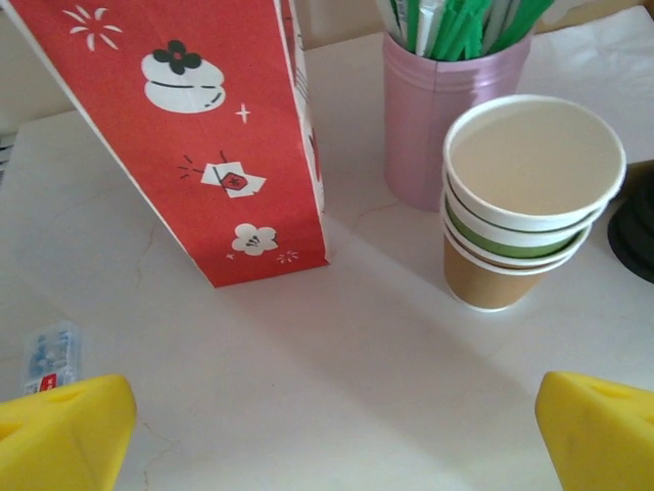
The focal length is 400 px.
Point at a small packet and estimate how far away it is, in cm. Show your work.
Location: (53, 347)
Opposite edges: (25, 358), (80, 358)
Span in the image = 80 - 25 = 55 px
Physical span ≈ 4.7 cm
Depth = focal length * physical span / span in the image = 400 * 4.7 / 55 = 34.2 cm
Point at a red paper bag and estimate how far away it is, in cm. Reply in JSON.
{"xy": [189, 87], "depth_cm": 20.1}
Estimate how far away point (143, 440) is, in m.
0.303
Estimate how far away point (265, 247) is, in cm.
32.4
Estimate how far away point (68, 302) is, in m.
0.378
